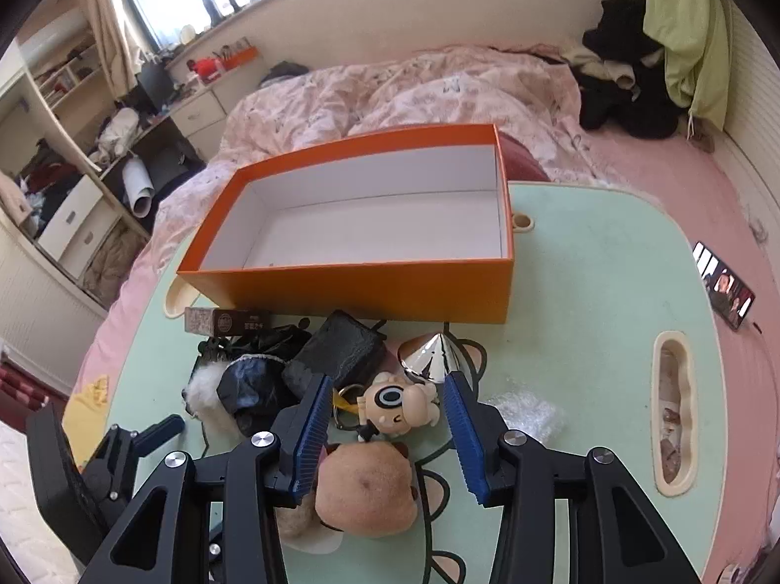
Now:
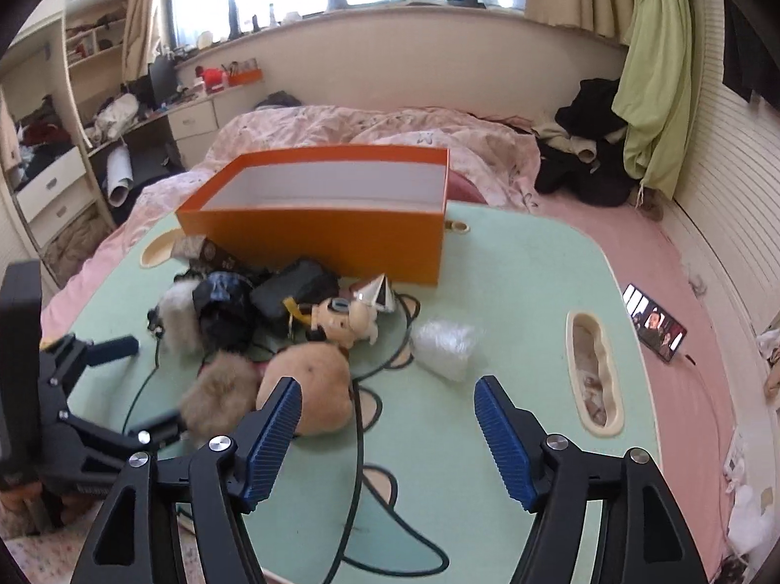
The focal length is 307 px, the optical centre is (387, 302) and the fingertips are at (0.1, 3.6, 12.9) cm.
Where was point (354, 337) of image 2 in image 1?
[411, 426]
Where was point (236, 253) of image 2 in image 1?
[258, 306]
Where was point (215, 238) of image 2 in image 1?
[229, 298]
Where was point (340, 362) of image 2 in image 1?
[399, 467]
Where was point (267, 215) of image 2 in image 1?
[286, 273]
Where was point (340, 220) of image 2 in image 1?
[380, 272]
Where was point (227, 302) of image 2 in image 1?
[257, 405]
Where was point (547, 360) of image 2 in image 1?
[630, 411]
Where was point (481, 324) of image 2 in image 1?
[560, 381]
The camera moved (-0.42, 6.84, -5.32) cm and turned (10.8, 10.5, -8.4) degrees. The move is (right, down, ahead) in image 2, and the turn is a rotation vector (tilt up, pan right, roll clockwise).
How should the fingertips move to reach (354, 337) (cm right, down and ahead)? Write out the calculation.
Match in image 1: (411, 426)
Lens distortion: small
With the camera's turn undone = (411, 426) rotated by (-10.8, -10.5, 8.4) degrees = (329, 499)
Shift in y = 499 − 337 = 162 px
Pixels from centre = 499 − 302 = 197 px
Depth = (focal length × move down − pixels from centre × move ahead) ÷ shift = (307 × 6.84 − 197 × (-5.32)) ÷ 162 = (2099.88 − (-1048.04)) ÷ 162 = 3147.92 ÷ 162 = 19.4 cm
Right of the camera = (x − centre x) × depth ÷ focal length = (354 − 387) × 19.4 ÷ 307 = -2.1 cm
Down from the camera = (y − centre y) × depth ÷ focal length = (337 − 302) × 19.4 ÷ 307 = 2.2 cm
Offset = (right, down, depth) − fingertips = (-2.1, 2.2, 19.4) − (0.1, 3.6, 12.9) = (-2.2, -1.4, 6.5) cm
Between the fingers? no
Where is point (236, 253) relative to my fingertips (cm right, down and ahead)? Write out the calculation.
Match in image 1: (258, 306)
Lens distortion: large, but it mostly cancels out here
With the camera's turn undone = (258, 306) rotated by (-10.8, -10.5, 8.4) degrees = (179, 342)
Shift in y = 342 − 253 = 89 px
Pixels from centre = 342 − 302 = 40 px
Depth = (focal length × move down − pixels from centre × move ahead) ÷ shift = (307 × 6.84 − 40 × (-5.32)) ÷ 89 = (2099.88 − (-212.8)) ÷ 89 = 2312.68 ÷ 89 = 26.0 cm
Right of the camera ≈ -14.1 cm
Down from the camera ≈ -4.6 cm
Offset = (right, down, depth) − fingertips = (-14.1, -4.6, 26.0) − (0.1, 3.6, 12.9) = (-14.2, -8.2, 13.1) cm
Between the fingers? no
